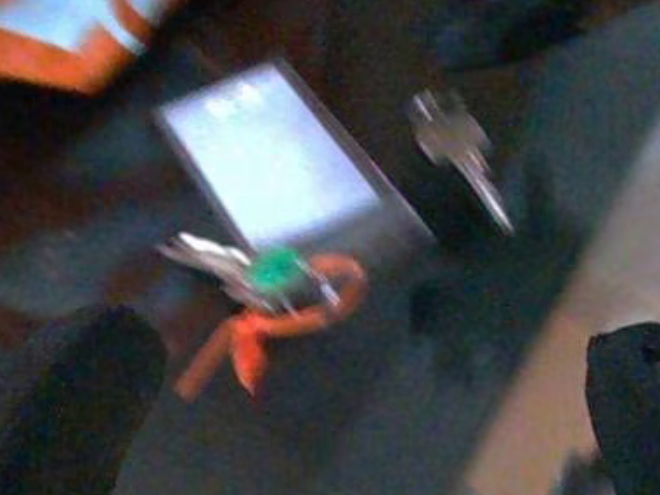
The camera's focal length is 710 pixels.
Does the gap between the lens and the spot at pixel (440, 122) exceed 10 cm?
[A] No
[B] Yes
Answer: B
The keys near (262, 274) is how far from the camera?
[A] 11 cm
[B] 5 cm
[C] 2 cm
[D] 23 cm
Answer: D
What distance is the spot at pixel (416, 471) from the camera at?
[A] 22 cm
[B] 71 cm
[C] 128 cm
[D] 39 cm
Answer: A
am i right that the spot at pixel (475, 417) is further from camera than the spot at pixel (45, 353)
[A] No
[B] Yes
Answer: B
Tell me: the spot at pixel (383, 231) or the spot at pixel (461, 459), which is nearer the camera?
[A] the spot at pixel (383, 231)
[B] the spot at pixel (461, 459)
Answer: B
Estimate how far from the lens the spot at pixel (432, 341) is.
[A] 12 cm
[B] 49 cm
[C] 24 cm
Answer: C
